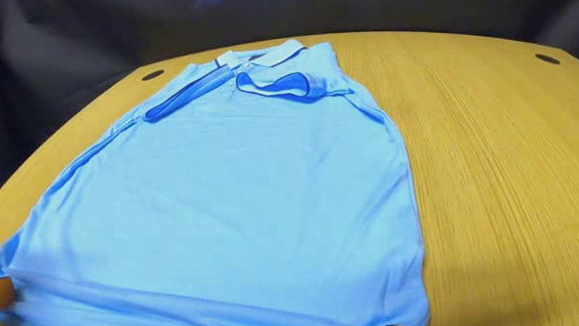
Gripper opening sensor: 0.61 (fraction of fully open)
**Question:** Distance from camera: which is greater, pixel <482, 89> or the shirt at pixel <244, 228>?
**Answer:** pixel <482, 89>

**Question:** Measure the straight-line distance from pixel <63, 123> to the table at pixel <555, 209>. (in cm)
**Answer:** 107.8 cm

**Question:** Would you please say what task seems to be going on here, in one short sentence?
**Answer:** It looks like a shirt is being folded on a table.

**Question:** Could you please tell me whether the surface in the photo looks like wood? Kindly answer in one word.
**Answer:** Yes

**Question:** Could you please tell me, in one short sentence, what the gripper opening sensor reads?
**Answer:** The gripper opening sensor reads 0.61 of fully open.

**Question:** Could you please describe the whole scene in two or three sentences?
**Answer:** A light blue collared shirt is laid out on a wooden-looking table, with its sleeves folded in across the front. The table has small dark round fittings near its far edge, and the background behind it is dark.

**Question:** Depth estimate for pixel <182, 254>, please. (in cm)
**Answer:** 19.0 cm

